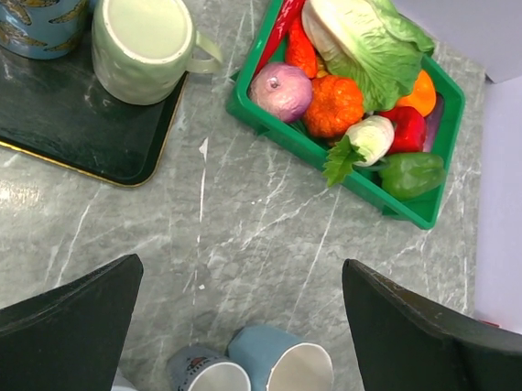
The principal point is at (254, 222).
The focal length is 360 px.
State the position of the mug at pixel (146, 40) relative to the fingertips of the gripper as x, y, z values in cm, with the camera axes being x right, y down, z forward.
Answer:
(-8.2, -16.6, 14.2)
